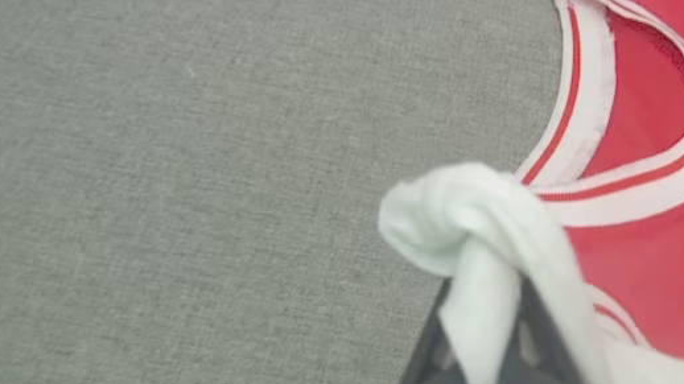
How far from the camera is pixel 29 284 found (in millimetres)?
225

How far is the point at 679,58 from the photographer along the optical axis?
0.27 metres

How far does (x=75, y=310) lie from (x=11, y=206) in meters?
0.05

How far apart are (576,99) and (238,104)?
5.19 inches

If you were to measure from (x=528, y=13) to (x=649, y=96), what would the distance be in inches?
2.74

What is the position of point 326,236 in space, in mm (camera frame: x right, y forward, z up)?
(-5, 229, -15)

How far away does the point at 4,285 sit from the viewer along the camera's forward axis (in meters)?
0.23

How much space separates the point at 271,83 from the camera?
0.882 feet

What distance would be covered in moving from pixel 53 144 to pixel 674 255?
217mm

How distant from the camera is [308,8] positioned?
29.5cm

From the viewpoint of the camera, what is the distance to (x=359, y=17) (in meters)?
0.29

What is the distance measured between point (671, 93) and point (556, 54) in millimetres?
53

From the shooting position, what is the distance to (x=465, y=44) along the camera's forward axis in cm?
28.1

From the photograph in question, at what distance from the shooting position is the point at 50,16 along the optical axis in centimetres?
29.8

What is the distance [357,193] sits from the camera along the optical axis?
0.24 meters

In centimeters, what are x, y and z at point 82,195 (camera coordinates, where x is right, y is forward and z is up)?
(-8.2, 24.3, -0.2)

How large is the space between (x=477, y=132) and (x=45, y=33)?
171 mm

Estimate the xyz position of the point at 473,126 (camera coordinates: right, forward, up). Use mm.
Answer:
(50, 253, 26)
